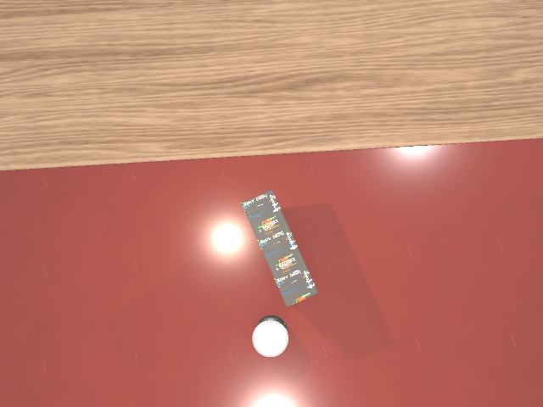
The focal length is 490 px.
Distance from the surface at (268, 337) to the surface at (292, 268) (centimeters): 18.4 cm
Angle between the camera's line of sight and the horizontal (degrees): 82 deg
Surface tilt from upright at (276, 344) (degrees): 90 deg
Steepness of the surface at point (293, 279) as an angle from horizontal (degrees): 0 deg
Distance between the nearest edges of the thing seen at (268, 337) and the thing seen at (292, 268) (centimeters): 3.8 cm
